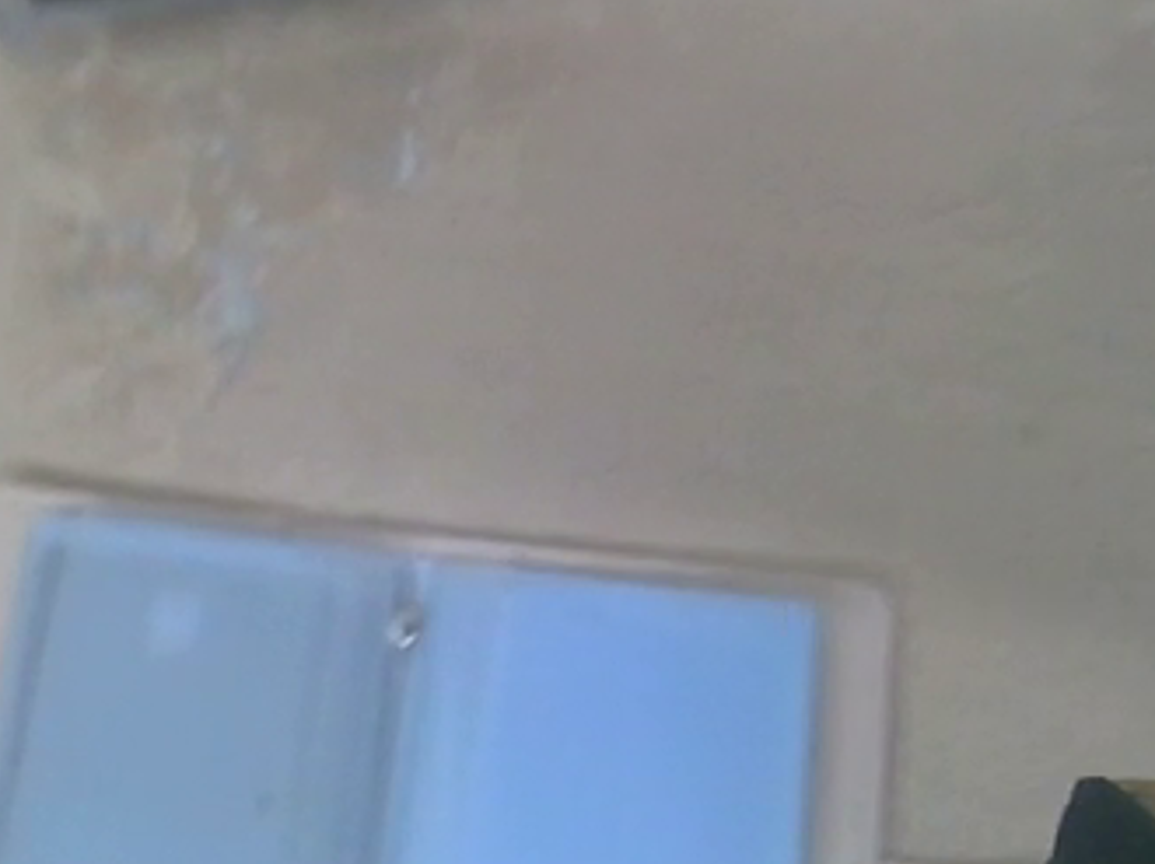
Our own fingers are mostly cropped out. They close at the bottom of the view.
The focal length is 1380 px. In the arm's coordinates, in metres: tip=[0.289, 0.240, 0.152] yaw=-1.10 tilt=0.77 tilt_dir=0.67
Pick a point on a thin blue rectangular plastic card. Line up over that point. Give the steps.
Thin blue rectangular plastic card: pixel (400, 862)
Spot straight below the gripper: (616, 795)
Error right in the image ≈ -0.035 m
Error up in the image ≈ -0.010 m
Image right, in the arm's axes = (cos(yaw), sin(yaw)) = (cos(-1.10), sin(-1.10)) = (0.454, -0.891)
Image up, in the arm's axes = (-sin(yaw), cos(yaw)) = (0.891, 0.454)
Move = error right · image right + error up · image up = -0.035 · (0.454, -0.891) + (-0.010) · (0.891, 0.454) = (-0.025, 0.027) m
New position = tip + move = (0.289, 0.240) + (-0.025, 0.027) = (0.264, 0.267) m
Length of the move = √((-0.025)² + 0.027²) = 0.037 m
Lined up already (within 0.02 m)? 0.037 ≥ 0.02, so no
